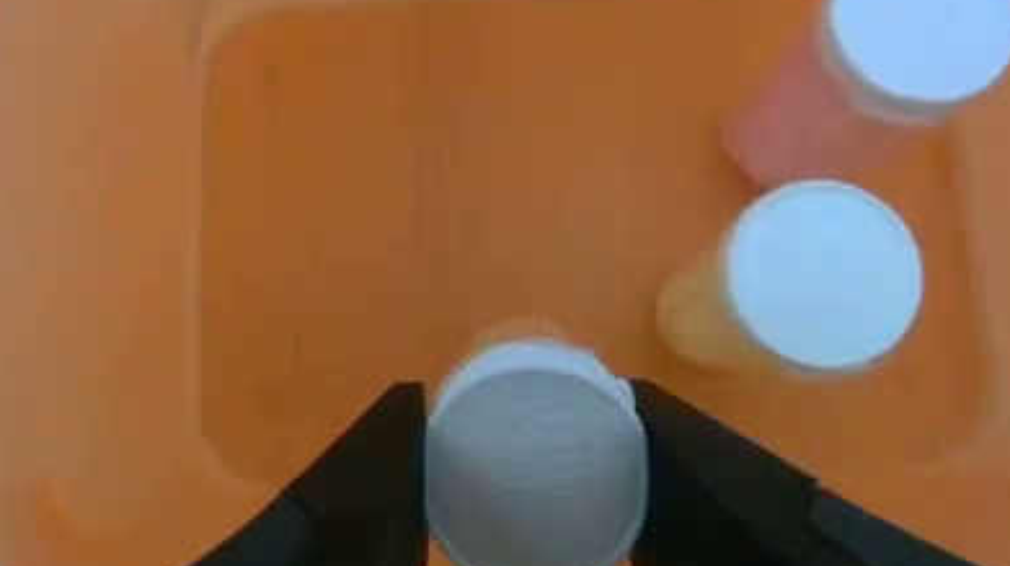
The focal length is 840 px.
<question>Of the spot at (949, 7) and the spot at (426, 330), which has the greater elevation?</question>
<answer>the spot at (949, 7)</answer>
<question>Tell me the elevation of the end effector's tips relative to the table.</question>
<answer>~6.5 cm</answer>
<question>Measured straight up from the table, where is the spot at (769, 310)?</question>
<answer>~6.4 cm</answer>
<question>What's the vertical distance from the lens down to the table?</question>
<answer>~17.7 cm</answer>
